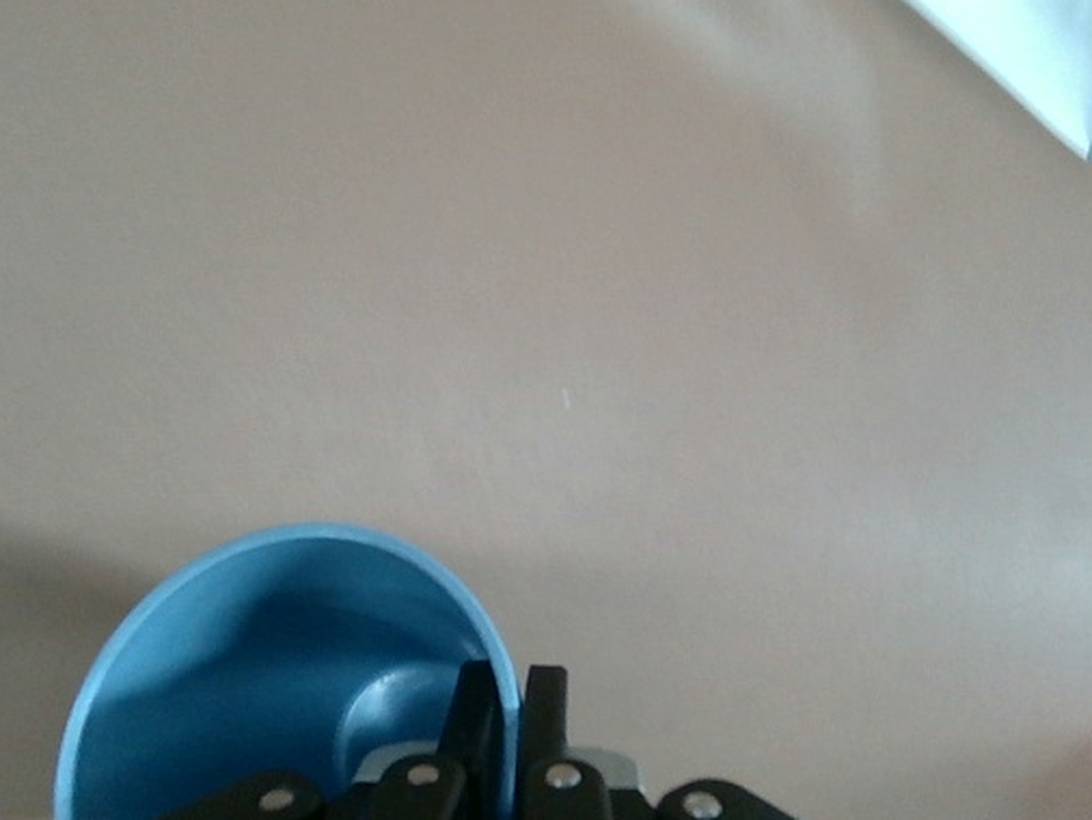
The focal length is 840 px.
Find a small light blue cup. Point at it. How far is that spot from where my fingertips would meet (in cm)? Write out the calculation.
Where the fingertips would meet: pixel (513, 748), depth: about 16.4 cm
Small light blue cup: pixel (307, 648), depth: about 18.2 cm
Forward = object depth - fingertip depth = 18.2 - 16.4 = 1.8 cm
Right of the fingertips: about -4.6 cm
Down from the fingertips: about -1.5 cm
Straight-line distance = sqrt(forward^2 + right^2 + down^2) = sqrt(1.8^2 + (-4.6)^2 + (-1.5)^2) = 5.2 cm
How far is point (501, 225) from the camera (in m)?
0.34
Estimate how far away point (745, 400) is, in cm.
41.9
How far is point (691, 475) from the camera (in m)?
0.40
